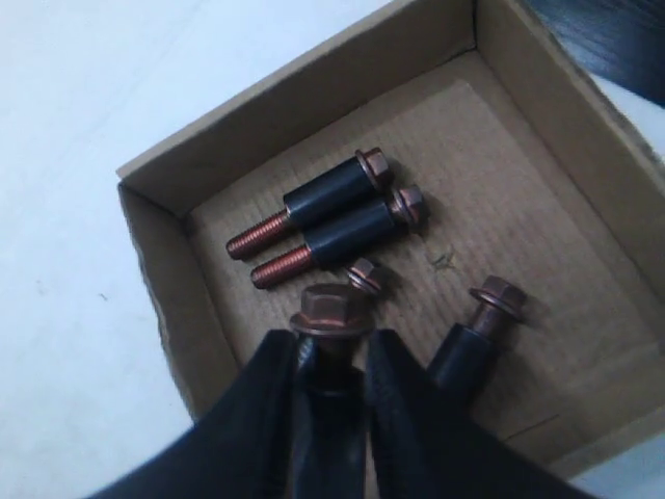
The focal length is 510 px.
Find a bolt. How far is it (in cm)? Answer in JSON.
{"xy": [364, 176], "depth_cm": 19.5}
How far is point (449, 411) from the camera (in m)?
0.082
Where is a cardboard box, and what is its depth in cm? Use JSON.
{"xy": [543, 186], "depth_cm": 19.5}
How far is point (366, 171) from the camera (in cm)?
19.4
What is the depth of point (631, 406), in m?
0.143
